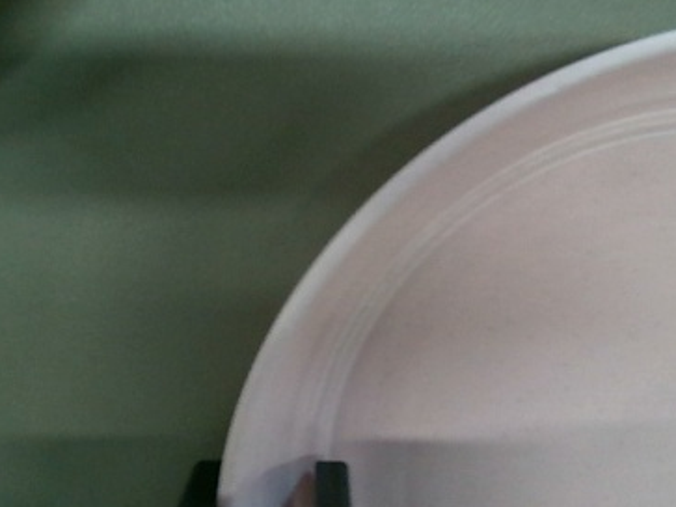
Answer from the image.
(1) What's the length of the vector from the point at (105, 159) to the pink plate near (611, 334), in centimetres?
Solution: 10.9 centimetres.
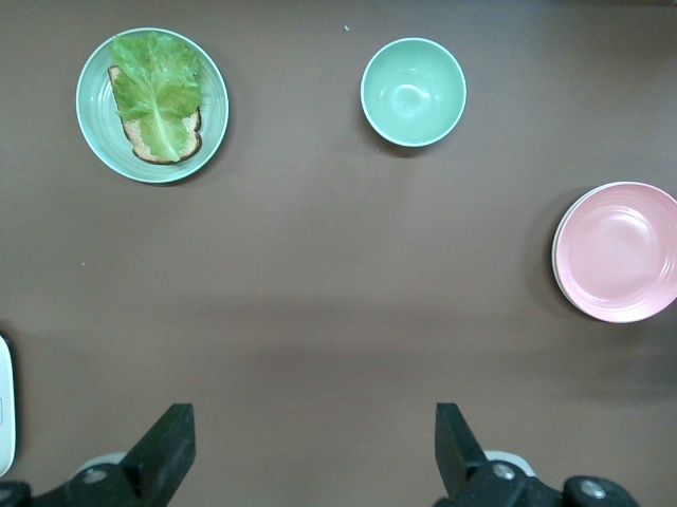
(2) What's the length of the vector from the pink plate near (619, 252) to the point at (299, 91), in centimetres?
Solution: 51.1 centimetres.
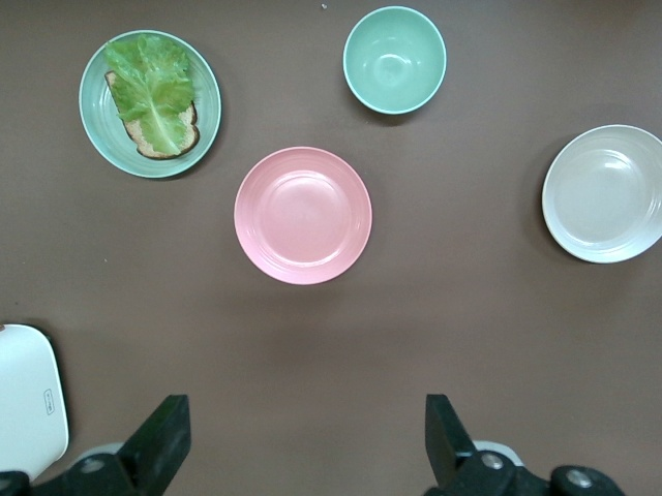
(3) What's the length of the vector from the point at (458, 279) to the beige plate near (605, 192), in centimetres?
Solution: 24.6 centimetres.
